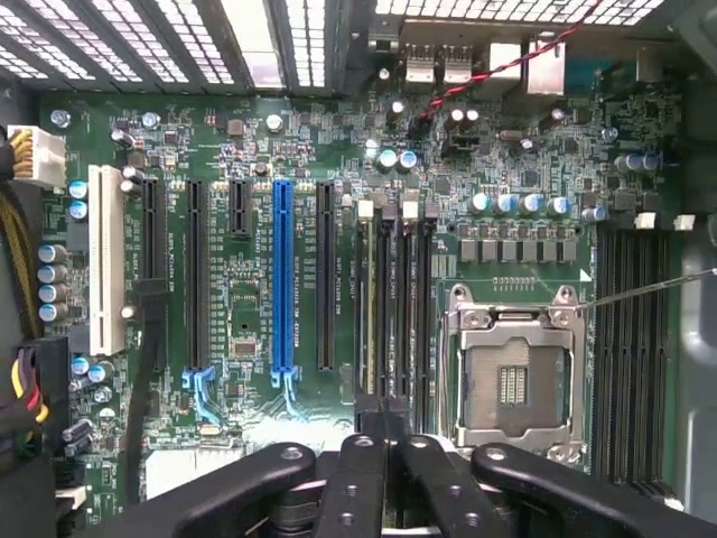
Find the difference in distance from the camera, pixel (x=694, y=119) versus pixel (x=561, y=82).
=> 0.029 metres
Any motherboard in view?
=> yes
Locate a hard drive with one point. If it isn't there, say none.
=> none
